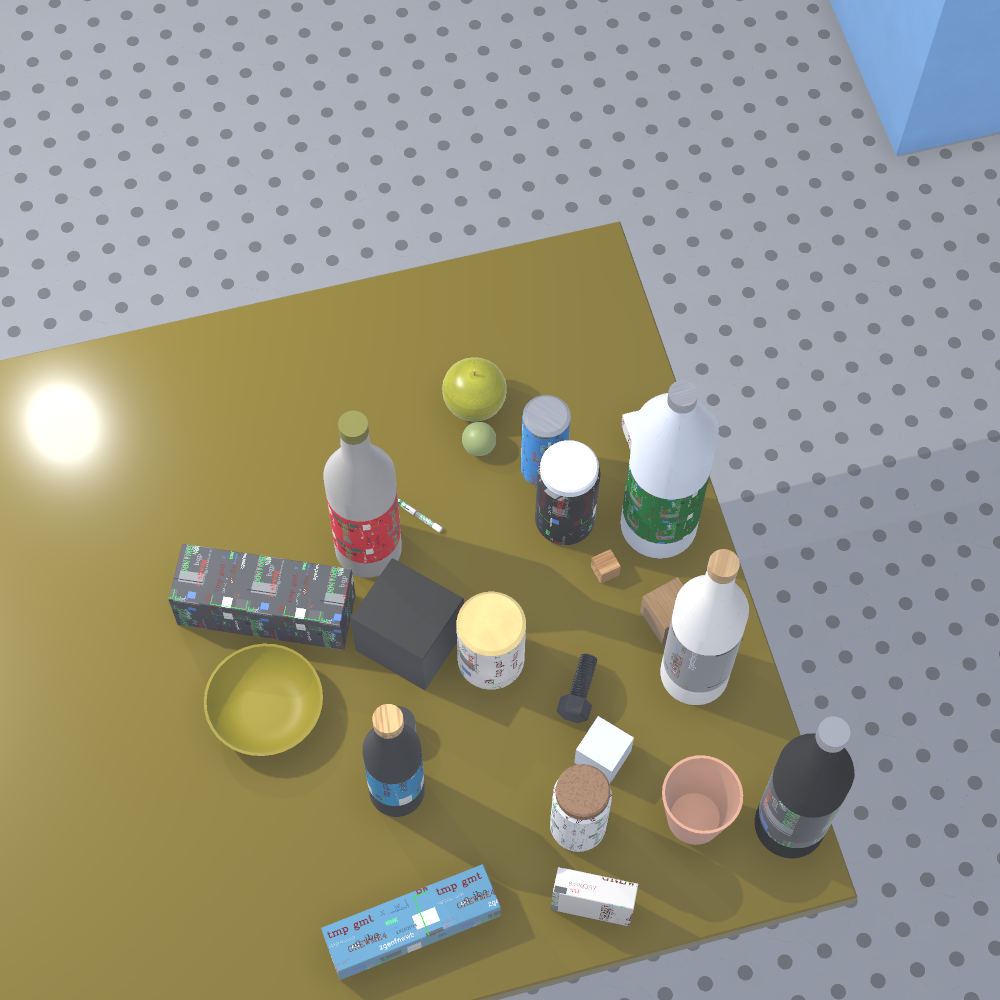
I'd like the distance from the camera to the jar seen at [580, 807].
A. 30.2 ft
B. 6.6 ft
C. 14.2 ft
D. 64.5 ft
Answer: B
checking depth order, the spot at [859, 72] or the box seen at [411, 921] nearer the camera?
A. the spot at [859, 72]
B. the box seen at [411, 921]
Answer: B
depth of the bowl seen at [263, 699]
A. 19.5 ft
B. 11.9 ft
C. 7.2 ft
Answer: C
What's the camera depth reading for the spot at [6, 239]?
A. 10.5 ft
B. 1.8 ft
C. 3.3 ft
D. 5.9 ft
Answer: A
